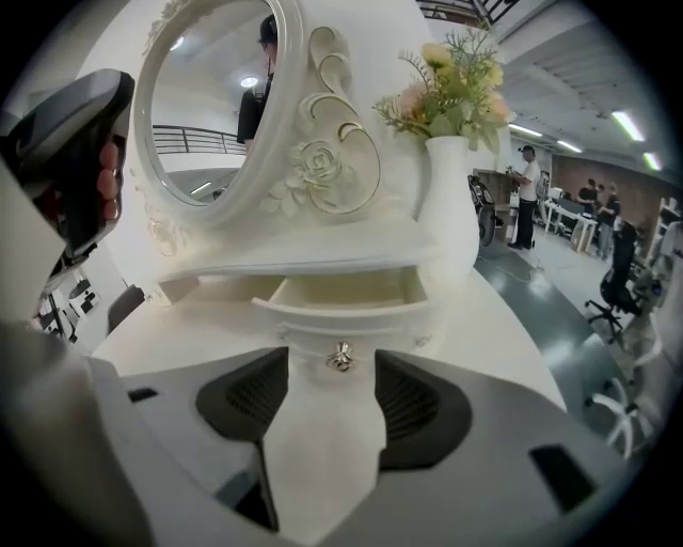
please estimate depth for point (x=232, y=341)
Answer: Depth: 20.6 cm.
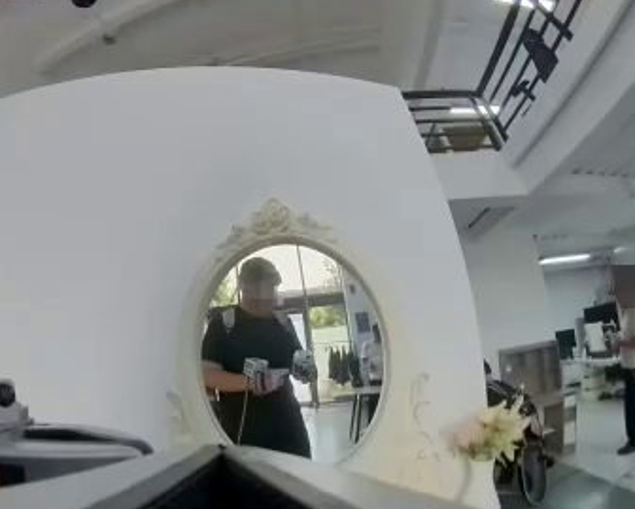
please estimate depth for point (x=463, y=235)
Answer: Depth: 360.5 cm.
